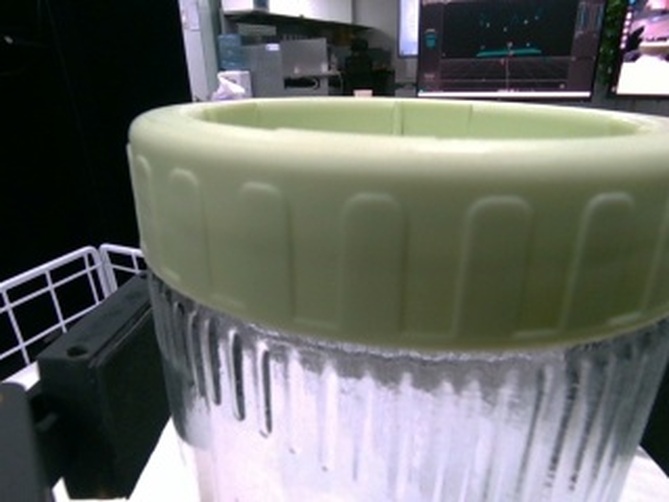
- Could you check if the spot at pixel 511,36 is closer to the camera than 4 meters? Return JSON.
- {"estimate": true}
- What's the range from the camera to the spot at pixel 107,63 in m? Roughly is fine. Return JSON.
- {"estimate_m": 1.2}
- I'm checking: the spot at pixel 603,74 further than 0.7 meters from the camera? Return JSON.
- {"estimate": true}
